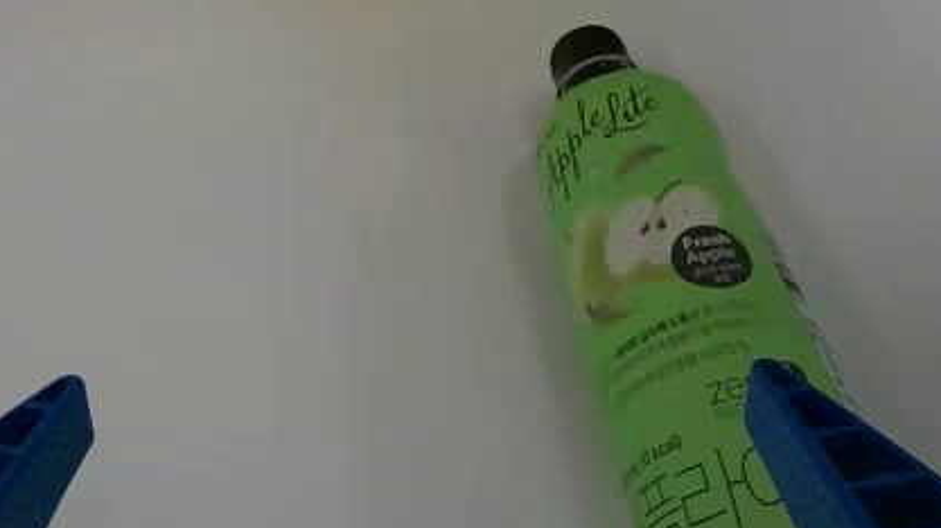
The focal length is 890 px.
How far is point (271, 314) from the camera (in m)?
0.316
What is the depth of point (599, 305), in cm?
25.5
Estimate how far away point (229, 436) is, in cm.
28.5
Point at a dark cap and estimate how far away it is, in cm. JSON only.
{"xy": [581, 55], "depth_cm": 33.4}
